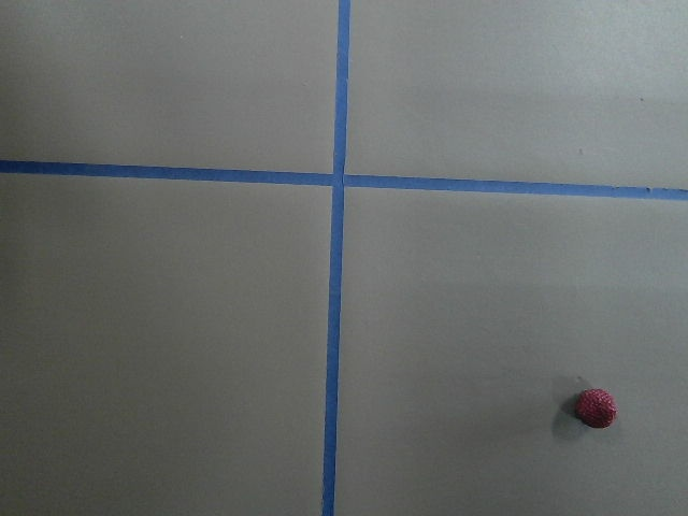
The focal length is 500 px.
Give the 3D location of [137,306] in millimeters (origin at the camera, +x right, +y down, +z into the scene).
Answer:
(-166, 37, 400)

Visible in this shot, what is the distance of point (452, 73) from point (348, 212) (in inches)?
5.75

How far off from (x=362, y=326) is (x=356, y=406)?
6.5 centimetres

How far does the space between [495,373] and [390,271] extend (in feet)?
0.40

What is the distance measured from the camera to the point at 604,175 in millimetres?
424

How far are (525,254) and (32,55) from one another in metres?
0.43

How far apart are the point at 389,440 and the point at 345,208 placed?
0.633 ft

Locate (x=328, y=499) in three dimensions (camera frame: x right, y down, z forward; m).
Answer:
(-0.013, 0.192, 0.403)

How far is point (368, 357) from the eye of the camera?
0.41 meters

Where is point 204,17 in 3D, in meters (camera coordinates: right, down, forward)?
(-0.115, -0.200, 0.410)

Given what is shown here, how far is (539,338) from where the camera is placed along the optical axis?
16.39 inches

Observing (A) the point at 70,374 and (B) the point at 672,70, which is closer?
(A) the point at 70,374

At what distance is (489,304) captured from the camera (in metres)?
0.41

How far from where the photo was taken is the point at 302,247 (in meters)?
0.41

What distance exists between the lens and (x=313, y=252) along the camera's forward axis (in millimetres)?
409

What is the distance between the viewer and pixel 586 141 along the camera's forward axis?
1.390ft

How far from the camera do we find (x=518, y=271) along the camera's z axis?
1.369 feet

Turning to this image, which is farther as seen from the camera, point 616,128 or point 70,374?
point 616,128

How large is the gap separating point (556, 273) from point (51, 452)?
1.420 feet

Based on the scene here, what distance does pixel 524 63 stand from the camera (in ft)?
1.39

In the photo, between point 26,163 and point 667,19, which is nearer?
point 26,163
